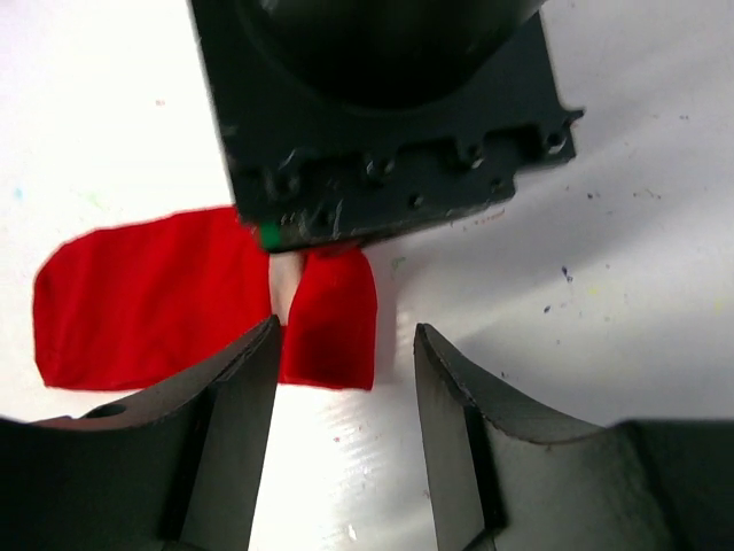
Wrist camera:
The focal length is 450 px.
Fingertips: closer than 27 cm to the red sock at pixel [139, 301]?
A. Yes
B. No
A.

